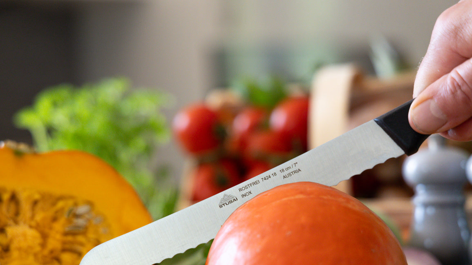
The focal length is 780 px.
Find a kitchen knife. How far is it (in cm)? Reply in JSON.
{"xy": [226, 201], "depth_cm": 41.9}
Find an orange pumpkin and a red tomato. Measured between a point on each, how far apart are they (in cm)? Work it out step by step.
Orange pumpkin: at (292, 247), depth ≈ 35.3 cm
Red tomato: at (291, 119), depth ≈ 74.2 cm
Difference in the image plane ≈ 10.5 cm
Depth difference = 74.2 - 35.3 = 38.9 cm
Distance = √(difference in the image plane² + depth difference²) = √(10.5² + 38.9²) = 40.3 cm
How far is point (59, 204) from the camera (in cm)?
47.9
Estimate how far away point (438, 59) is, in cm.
42.0
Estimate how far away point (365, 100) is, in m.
0.684
